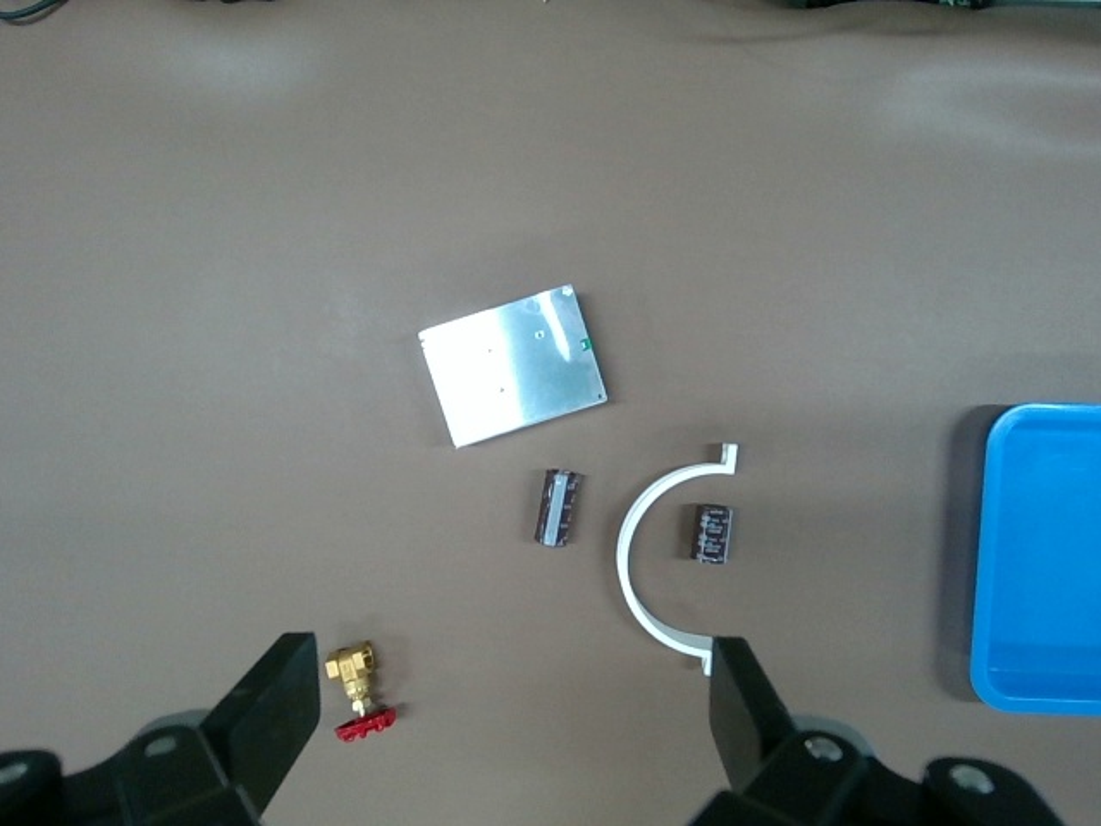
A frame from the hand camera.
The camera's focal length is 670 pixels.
Input: If a cover slid in from the right edge of the image, would the brass fitting be hidden before or after the white curved bracket?
Output: After
Input: If I tell a helper to swap the brass fitting with the white curved bracket, in which direction would they carry the brass fitting across the image, left or right?
Output: Right
